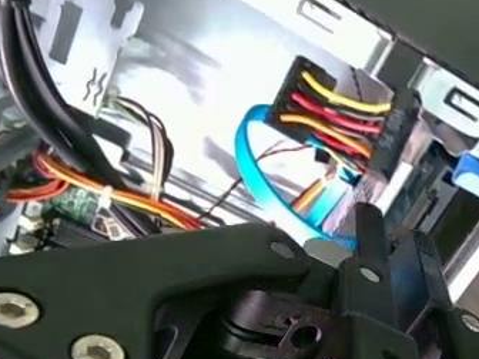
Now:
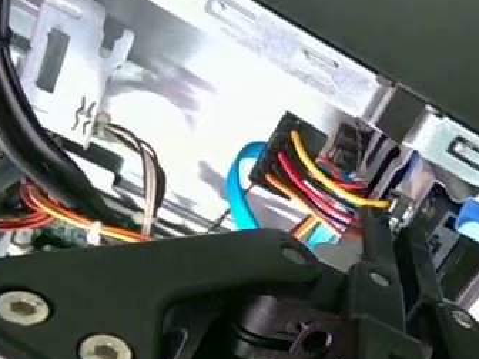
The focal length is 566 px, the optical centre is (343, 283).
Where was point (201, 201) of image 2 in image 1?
[207, 178]
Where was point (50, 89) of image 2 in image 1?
[63, 60]
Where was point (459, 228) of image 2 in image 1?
[456, 181]
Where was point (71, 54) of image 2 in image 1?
[83, 27]
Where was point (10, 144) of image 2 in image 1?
[27, 107]
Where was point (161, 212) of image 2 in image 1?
[168, 187]
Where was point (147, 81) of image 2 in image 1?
[155, 58]
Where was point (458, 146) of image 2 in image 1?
[454, 97]
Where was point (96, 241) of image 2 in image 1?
[107, 205]
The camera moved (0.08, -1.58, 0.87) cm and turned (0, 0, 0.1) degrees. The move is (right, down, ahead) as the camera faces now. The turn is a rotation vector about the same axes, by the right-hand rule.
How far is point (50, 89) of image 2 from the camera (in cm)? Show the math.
In image 1: (63, 60)
Lens distortion: small
Corrected for the turn = (63, 60) rotated by (0, 0, -0.1) degrees = (63, 60)
Disparity in y = 60 - 89 = -29 px
Pixels from centre = 60 - 283 = -223 px
Depth = (focal length × move down - pixels from centre × move ahead) / disparity = (566 × (-1.58) - (-223) × 0.87) / (-29) = (-894.28 - (-194.01)) / (-29) = -700.27 / (-29) = 24.1 cm
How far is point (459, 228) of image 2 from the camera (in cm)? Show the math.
In image 1: (456, 181)
Lens distortion: small
Corrected for the turn = (456, 181) rotated by (0, 0, -0.1) degrees = (456, 181)
Disparity in y = 181 - 228 = -47 px
Pixels from centre = 181 - 283 = -102 px
Depth = (focal length × move down - pixels from centre × move ahead) / disparity = (566 × (-1.58) - (-102) × 0.87) / (-47) = (-894.28 - (-88.74)) / (-47) = -805.54 / (-47) = 17.1 cm
